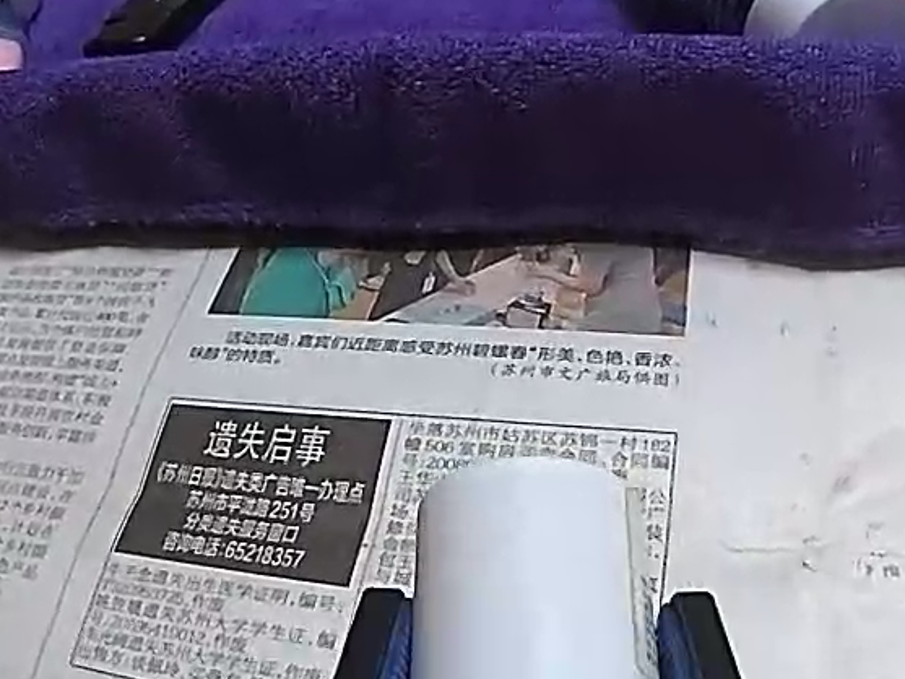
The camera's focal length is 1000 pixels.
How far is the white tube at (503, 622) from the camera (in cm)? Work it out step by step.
Actual span ≈ 2.6 cm
Endpoints: (413, 622), (645, 622)
Span in the image = 645 - 413 = 232 px
Depth = focal length · actual span / span in the image = 1000 · 2.6 / 232 = 11.2 cm
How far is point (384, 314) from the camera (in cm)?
17.8
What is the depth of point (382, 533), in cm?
15.1
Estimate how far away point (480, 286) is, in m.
0.180
